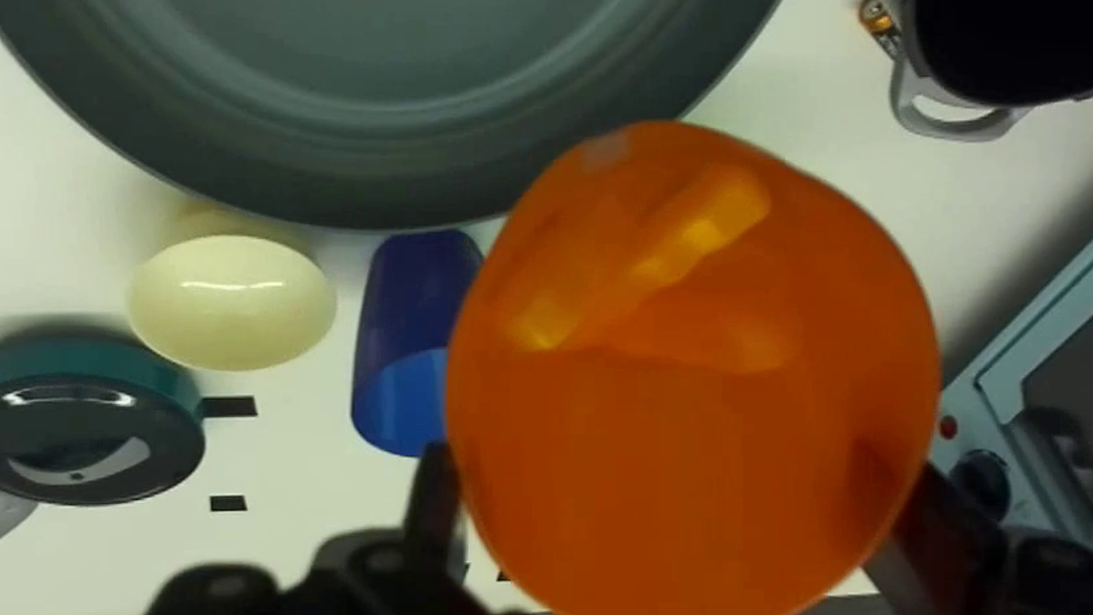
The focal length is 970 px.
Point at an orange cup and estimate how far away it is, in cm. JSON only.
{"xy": [681, 454], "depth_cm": 16.3}
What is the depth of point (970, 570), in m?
0.127
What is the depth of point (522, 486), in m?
0.155
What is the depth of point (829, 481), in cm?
15.6
